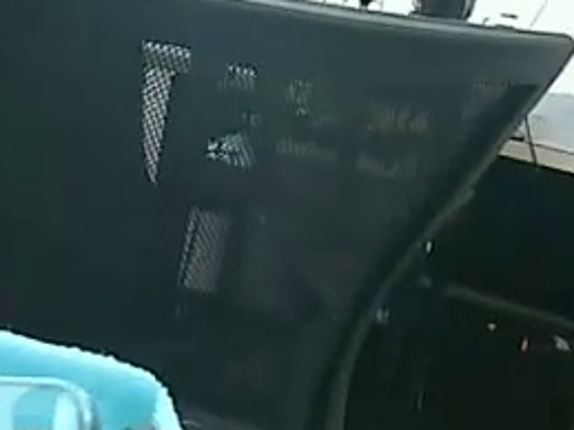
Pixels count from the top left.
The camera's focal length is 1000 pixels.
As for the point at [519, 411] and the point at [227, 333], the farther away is the point at [519, 411].
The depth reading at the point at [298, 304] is 673 mm.
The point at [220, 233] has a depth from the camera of 641 mm.
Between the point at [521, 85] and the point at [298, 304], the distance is 201 mm.
